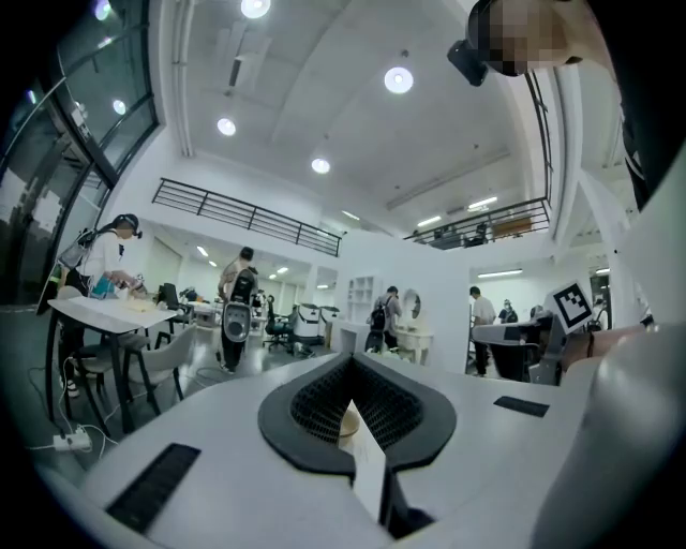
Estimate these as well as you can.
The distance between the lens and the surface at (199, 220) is 3.34 m.
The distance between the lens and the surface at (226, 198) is 3.77 m.
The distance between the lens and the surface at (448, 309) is 2.45 m.
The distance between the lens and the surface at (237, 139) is 3.53 m.
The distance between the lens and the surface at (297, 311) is 4.01 m.
